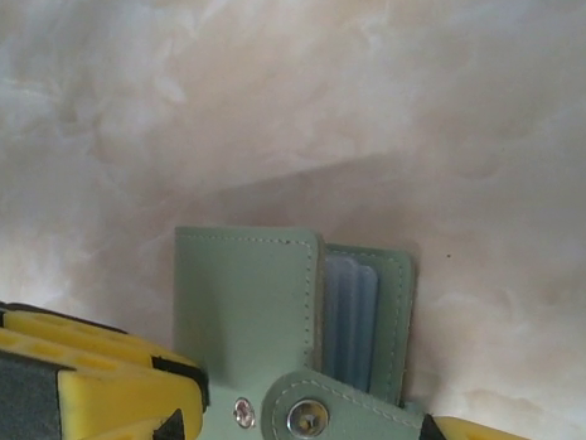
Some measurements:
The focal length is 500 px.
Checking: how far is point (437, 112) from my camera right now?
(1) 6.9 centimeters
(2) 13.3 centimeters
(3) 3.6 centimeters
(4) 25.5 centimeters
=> 2
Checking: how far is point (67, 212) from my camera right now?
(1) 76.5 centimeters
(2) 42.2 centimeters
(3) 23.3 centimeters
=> 3
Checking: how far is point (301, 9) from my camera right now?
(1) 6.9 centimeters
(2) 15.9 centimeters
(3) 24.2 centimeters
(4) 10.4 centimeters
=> 2
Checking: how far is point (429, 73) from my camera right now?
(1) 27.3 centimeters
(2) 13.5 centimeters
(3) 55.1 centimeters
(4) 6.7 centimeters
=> 2
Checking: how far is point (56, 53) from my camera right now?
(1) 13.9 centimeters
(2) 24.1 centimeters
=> 2
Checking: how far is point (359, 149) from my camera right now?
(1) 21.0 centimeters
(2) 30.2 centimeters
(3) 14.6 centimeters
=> 3
